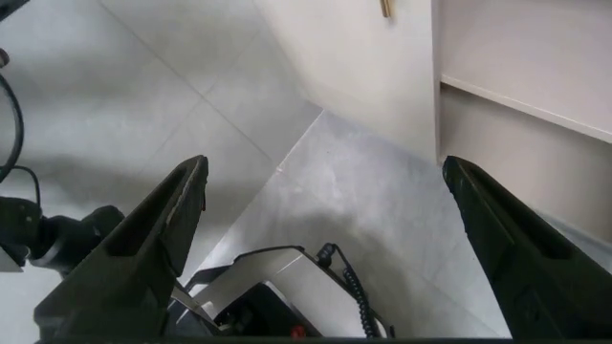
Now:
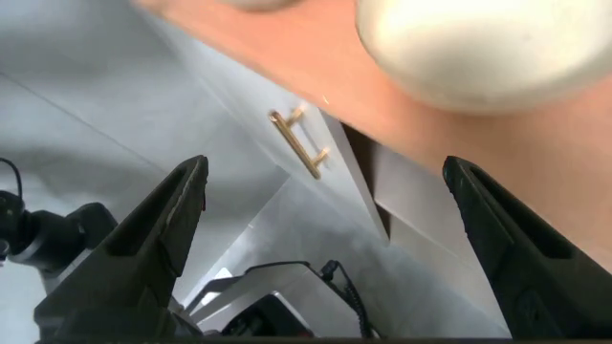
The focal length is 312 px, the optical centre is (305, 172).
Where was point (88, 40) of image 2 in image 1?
out of view
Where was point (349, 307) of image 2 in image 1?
[348, 295]
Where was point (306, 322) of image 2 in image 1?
[300, 312]
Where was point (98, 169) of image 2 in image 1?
[54, 133]
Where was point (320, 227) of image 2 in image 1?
[313, 217]
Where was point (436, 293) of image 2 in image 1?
[445, 275]
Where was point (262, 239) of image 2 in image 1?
[249, 235]
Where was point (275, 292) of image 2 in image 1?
[266, 281]
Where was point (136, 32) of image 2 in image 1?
out of view
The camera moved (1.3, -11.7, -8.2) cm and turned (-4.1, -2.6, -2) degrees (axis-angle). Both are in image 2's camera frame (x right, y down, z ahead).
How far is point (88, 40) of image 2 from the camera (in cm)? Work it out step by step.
Same point in image 1: out of view, so can't triangulate
Depth by eye ≈ 49.1 cm
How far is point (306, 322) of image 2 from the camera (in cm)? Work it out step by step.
Same point in image 1: (300, 312)
Lens distortion: small
Without the rotation = (300, 312) rotated by (4.1, 2.6, 2) degrees = (310, 286)
Shift in y = 286 − 322 = -36 px
Pixels from centre = 286 − 172 = 114 px
Depth = (focal length × move down − pixels from centre × move ahead) / shift = (312 × (-11.7) − 114 × (-8.2)) / (-36) = (-3650.4 − (-934.8)) / (-36) = -2715.6 / (-36) = 75.4 cm
